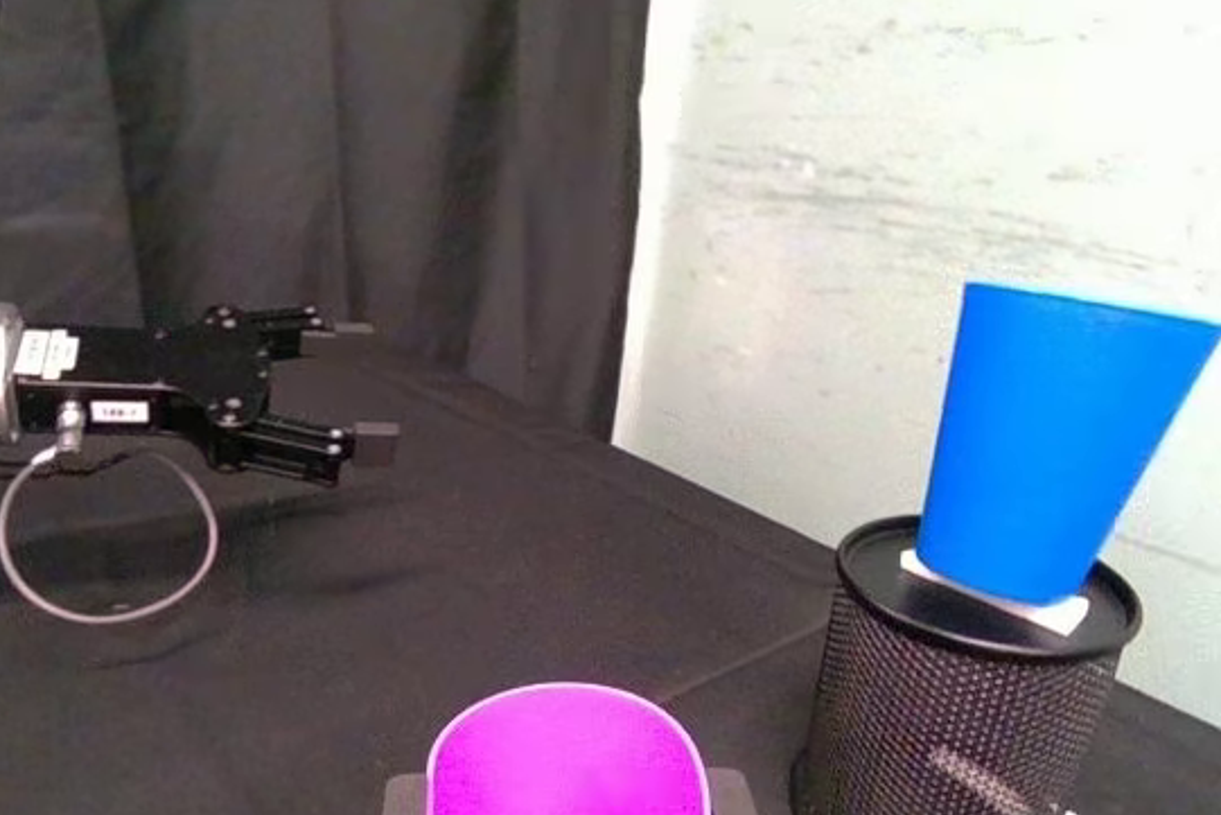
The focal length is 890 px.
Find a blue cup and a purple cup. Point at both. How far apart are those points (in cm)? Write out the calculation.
Blue cup: at (1066, 387), depth ≈ 22.3 cm
Purple cup: at (569, 800), depth ≈ 17.3 cm
Offset across the image ≈ 15.7 cm
Depth offset = 22.3 - 17.3 = 5.0 cm
Straight-line distance = √(offset across the image² + depth offset²) = √(15.7² + 5.0²) = 16.5 cm
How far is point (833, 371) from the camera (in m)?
0.813
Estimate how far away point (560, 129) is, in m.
0.873
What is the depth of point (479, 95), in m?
0.840
